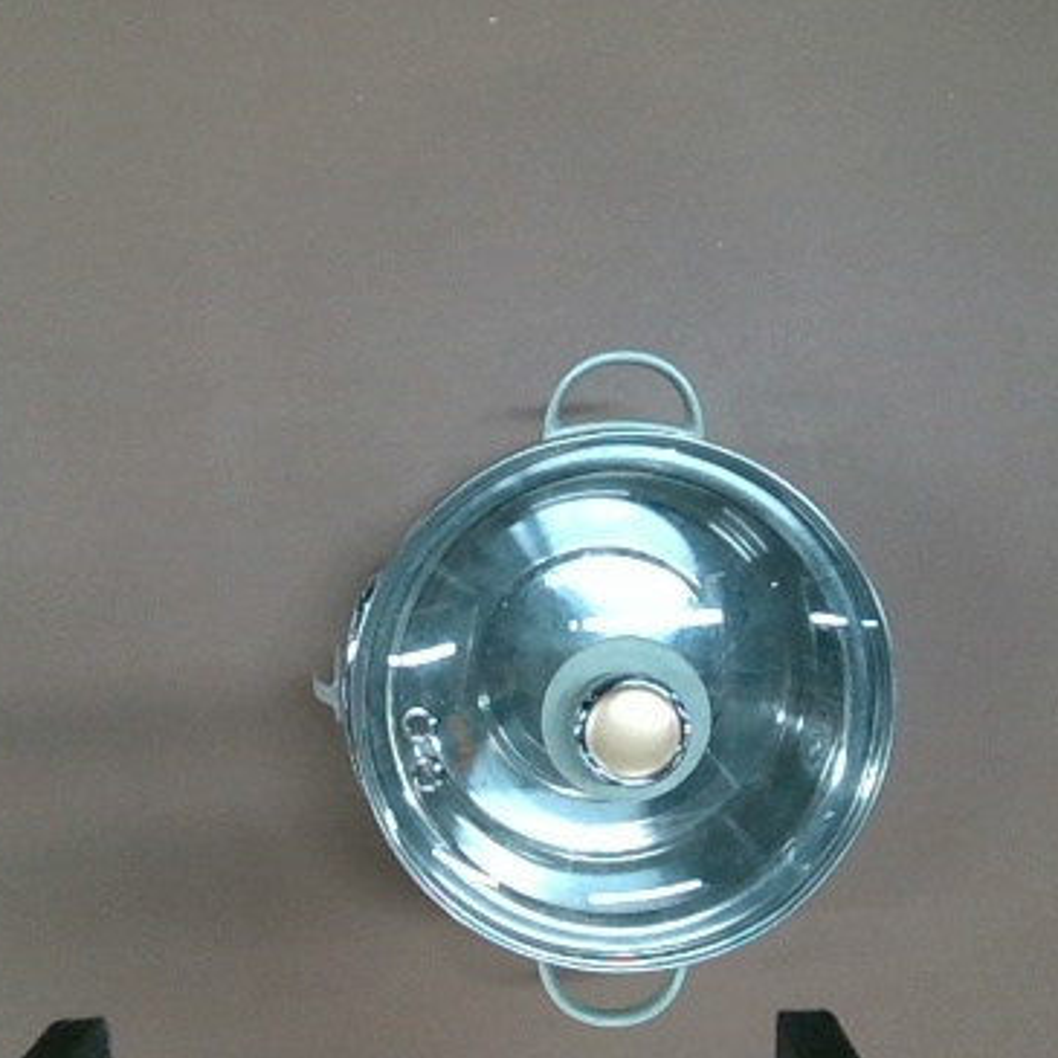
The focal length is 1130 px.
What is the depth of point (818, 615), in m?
0.52
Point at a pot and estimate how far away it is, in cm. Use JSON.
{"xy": [607, 691], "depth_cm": 44.3}
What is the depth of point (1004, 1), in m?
0.59
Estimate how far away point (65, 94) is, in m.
0.59
